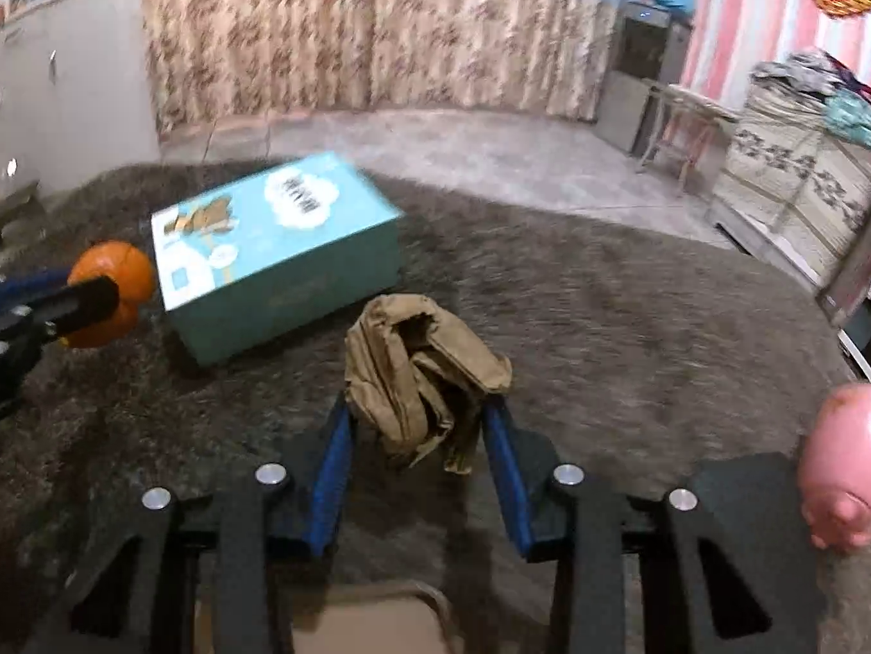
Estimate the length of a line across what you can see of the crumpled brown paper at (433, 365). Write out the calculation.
Physical size ≈ 3.9 cm
Edges: (381, 442), (463, 322)
Size in the image = √((463 - 381)² + (442 - 322)²) = 145 px
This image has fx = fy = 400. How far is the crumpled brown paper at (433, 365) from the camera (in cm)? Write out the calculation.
Depth = focal length · physical size / size in the image = 400 · 3.9 / 145 = 10.8 cm
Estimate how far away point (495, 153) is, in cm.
172.3
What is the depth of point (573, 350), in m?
0.185
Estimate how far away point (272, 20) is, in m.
1.488
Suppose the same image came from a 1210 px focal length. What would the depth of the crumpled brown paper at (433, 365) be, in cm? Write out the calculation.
Depth = focal length · physical size / size in the image = 1210 · 3.9 / 145 = 32.5 cm
